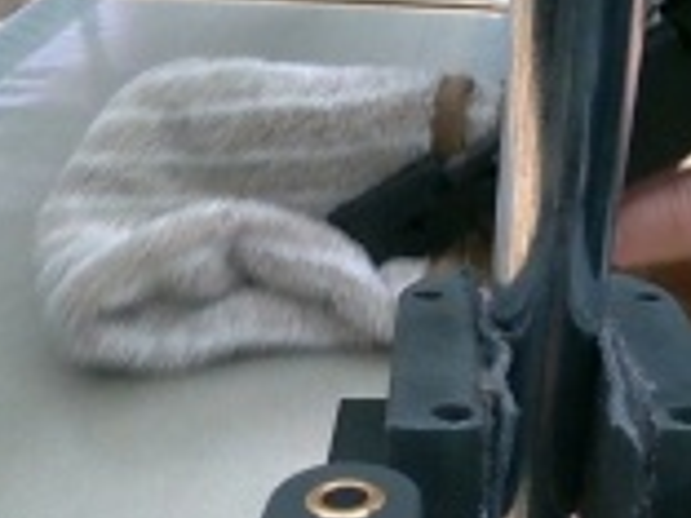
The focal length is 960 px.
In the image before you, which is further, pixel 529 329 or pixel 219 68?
pixel 219 68

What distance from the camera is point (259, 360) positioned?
0.908 feet

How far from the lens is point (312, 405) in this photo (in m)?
0.260

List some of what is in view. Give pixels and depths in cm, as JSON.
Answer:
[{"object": "towel", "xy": [205, 219], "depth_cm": 26.5}]

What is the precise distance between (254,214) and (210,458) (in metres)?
0.067

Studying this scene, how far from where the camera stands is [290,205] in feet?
0.910

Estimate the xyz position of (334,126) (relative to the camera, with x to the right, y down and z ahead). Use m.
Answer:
(-0.002, -0.036, 0.267)

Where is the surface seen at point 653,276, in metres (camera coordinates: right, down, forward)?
(0.102, 0.006, 0.310)

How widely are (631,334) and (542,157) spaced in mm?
21

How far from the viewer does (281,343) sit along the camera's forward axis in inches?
10.91

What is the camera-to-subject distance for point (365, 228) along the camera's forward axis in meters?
0.272

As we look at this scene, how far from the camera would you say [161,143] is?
10.98 inches

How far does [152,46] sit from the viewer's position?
49.9cm

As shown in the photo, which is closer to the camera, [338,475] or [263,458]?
[338,475]

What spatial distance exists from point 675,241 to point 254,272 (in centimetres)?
11.4

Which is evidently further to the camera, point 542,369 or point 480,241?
point 480,241

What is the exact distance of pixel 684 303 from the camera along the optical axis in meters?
0.295

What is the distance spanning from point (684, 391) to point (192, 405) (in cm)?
19.7
